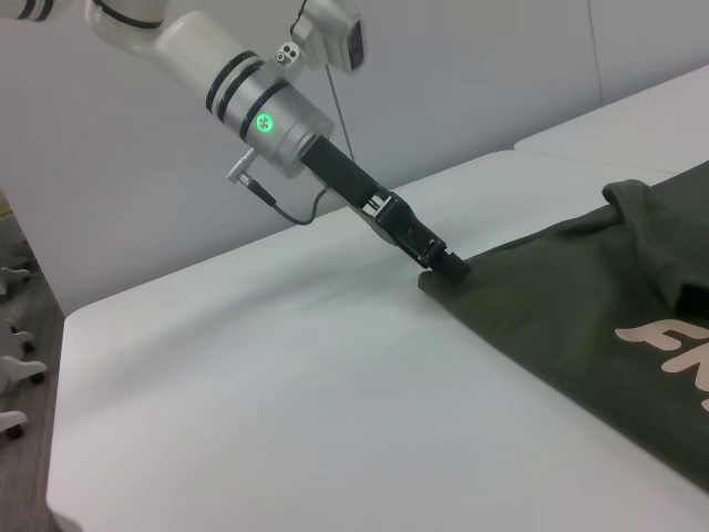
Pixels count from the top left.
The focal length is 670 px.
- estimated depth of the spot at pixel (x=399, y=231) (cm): 52.0
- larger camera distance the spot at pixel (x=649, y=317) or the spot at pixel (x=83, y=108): spot at pixel (x=83, y=108)
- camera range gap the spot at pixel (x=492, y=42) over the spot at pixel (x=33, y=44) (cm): 18.4
